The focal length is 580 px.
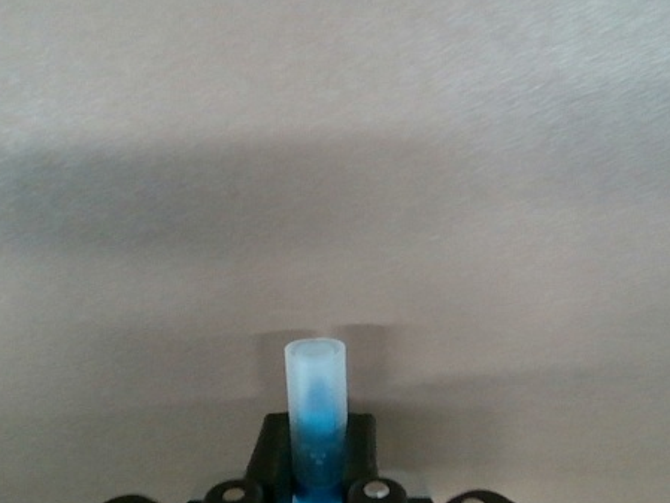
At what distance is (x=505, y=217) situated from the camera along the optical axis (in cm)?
15.3

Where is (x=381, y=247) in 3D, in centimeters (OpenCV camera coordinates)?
(1.3, -0.1, 15.7)

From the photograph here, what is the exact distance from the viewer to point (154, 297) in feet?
0.537

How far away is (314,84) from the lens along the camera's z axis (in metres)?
0.148

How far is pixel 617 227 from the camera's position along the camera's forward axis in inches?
5.96

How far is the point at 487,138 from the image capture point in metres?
0.148

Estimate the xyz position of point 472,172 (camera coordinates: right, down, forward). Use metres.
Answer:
(0.036, -0.021, 0.151)

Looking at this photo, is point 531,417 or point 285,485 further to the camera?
point 531,417

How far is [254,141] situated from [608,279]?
10.3cm

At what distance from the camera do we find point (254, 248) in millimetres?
159

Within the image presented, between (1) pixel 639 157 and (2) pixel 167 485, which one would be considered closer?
(1) pixel 639 157

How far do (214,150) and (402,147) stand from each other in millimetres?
50

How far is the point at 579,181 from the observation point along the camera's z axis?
14.9 cm

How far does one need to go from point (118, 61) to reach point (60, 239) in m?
0.051

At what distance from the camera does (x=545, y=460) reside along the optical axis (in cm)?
16.8

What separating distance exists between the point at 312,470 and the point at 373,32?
0.362ft

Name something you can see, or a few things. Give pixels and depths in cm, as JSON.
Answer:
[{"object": "blue marker", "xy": [315, 390], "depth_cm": 13.9}]
